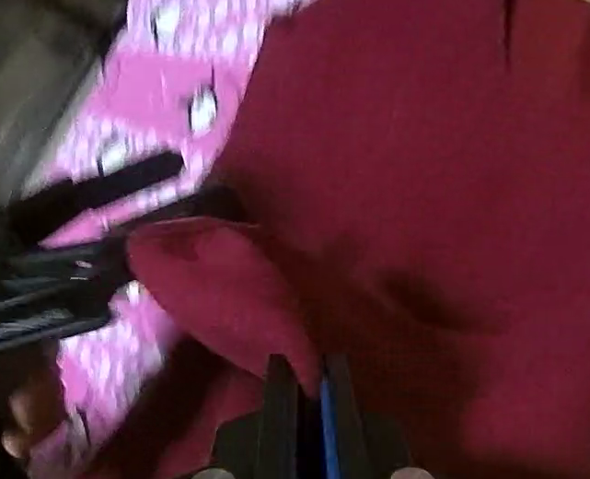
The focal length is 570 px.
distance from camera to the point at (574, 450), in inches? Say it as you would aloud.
seven inches
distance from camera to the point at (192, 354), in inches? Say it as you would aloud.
thirteen inches
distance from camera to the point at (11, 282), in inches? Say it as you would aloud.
seven inches
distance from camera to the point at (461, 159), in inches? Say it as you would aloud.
ten inches
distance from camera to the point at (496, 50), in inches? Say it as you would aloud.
ten inches
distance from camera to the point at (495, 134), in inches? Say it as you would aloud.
nine inches
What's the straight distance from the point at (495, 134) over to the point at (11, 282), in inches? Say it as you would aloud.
eight inches
